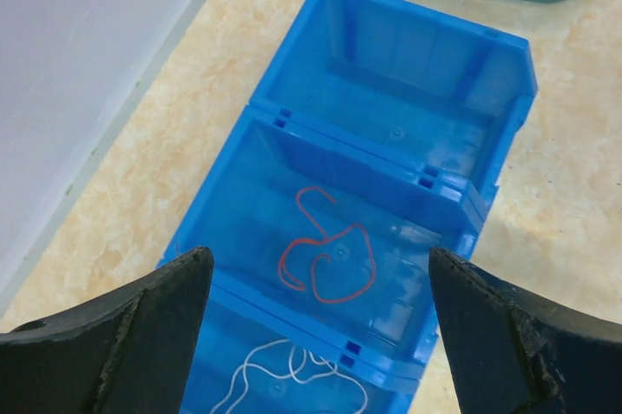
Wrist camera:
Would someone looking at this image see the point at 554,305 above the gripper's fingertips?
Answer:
No.
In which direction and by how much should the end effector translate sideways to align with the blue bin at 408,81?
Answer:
Roughly 10.4 centimeters to the right.
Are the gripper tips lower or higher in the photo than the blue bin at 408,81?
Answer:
In the photo, the gripper tips appear lower than the blue bin at 408,81.
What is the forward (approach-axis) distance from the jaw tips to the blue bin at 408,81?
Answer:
Estimated 31.3 centimeters.
